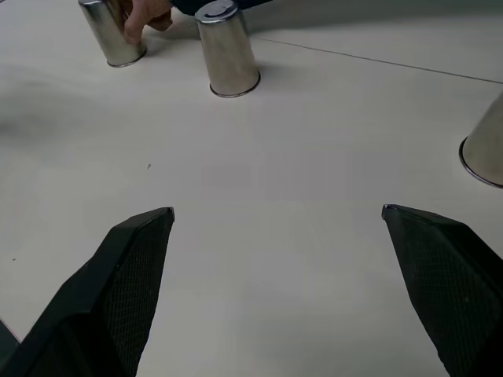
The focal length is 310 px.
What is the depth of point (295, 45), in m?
0.378
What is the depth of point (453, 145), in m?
0.250
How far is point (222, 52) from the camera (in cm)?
30.6
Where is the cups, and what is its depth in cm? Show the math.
Location: (227, 48)
Edges: (204, 55), (249, 42)
Apparent size = √((249 − 204)² + (55 − 42)²) = 47 px
Actual size ≈ 4.8 cm
Depth = focal length × actual size ÷ apparent size = 310 × 4.8 ÷ 47 = 31.7 cm
